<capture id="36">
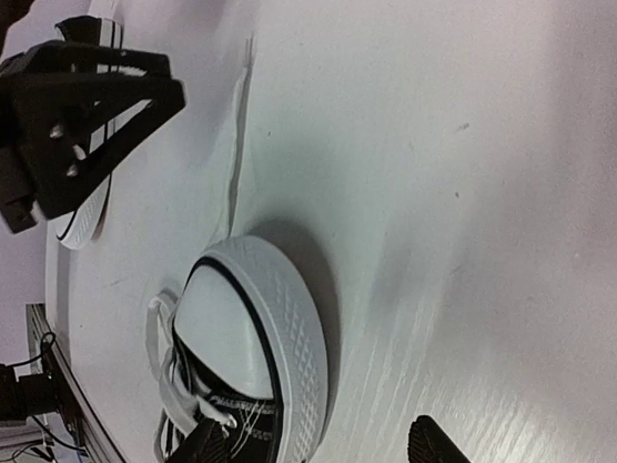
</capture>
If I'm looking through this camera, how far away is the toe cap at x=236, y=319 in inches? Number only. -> 5.7
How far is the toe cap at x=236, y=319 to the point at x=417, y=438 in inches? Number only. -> 3.3
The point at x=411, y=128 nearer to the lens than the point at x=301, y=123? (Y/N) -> Y
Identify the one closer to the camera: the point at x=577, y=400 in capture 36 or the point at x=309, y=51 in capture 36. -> point at x=577, y=400 in capture 36
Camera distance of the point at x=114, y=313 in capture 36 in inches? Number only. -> 12.8
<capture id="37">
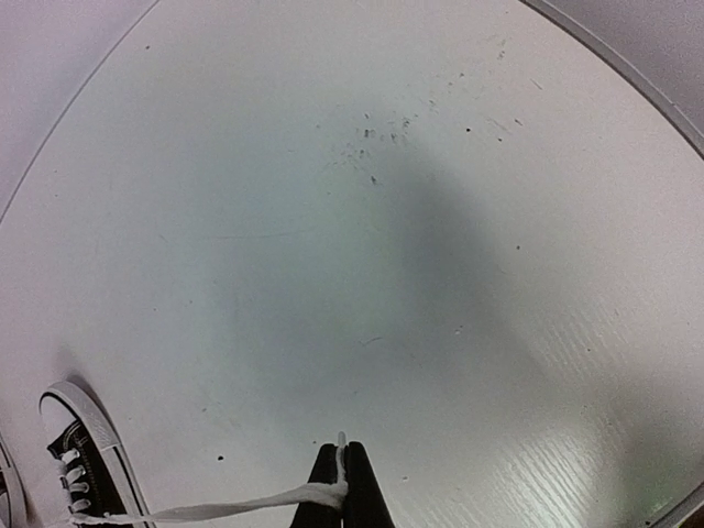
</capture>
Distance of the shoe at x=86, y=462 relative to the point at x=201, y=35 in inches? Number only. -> 16.5
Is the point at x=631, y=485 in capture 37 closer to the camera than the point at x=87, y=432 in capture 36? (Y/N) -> Y
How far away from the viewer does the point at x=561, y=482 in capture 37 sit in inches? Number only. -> 6.1
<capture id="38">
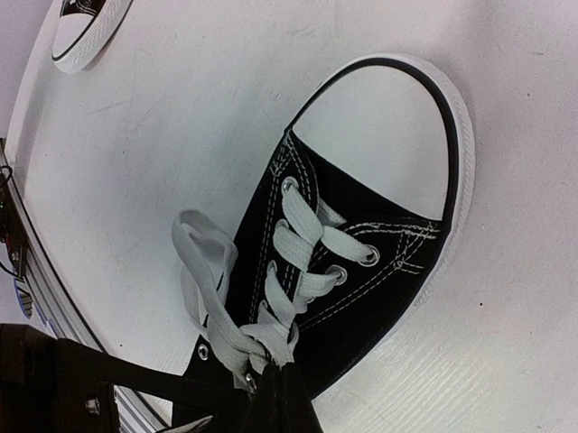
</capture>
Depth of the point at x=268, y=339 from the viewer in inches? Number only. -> 4.1
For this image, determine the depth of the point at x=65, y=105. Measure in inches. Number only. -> 11.0
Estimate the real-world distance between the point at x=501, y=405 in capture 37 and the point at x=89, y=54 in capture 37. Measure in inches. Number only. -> 26.1
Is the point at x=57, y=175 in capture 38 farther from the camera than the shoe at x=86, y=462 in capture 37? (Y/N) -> Y
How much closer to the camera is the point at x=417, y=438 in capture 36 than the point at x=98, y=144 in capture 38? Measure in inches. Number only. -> 6.3
